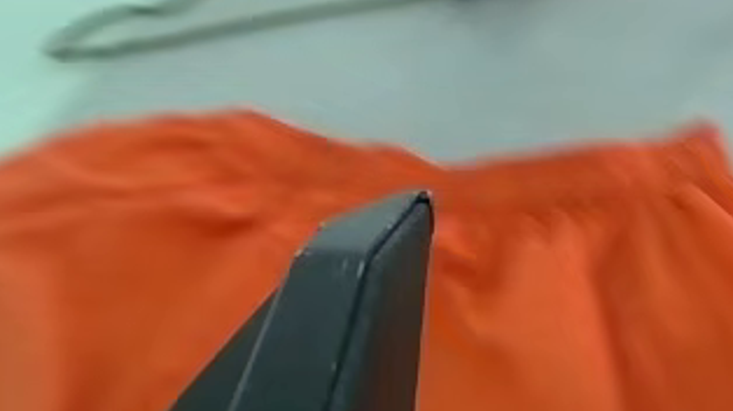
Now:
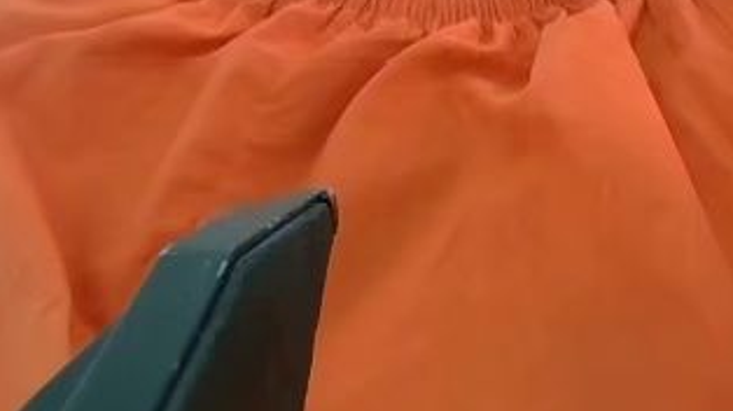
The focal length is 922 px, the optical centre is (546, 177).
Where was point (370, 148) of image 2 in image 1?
hidden
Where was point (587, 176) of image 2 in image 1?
[528, 391]
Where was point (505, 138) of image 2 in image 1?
[464, 342]
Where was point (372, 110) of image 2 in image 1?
hidden
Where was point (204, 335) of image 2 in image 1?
on the gripper
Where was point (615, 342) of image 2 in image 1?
out of view
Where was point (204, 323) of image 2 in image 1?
on the gripper
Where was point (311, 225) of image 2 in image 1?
on the gripper
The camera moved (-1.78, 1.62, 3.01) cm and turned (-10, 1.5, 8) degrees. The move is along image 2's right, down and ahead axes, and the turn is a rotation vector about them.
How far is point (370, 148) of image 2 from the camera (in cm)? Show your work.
Match in image 1: hidden, so can't triangulate
Estimated depth ≈ 27.5 cm
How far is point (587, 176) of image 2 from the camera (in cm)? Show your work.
Match in image 1: (528, 391)
Lens distortion: small
With the camera's turn undone = (528, 391) rotated by (10, -1.5, -8) degrees = (523, 229)
Parallax in x = 523 - 587 = -64 px
Pixels from centre = 523 - 546 = -23 px
Depth = (focal length × move right - pixels from centre × move ahead) / parallax = (922 × (-1.78) - (-23) × 3.01) / (-64) = (-1641.16 - (-69.23)) / (-64) = -1571.93 / (-64) = 24.6 cm
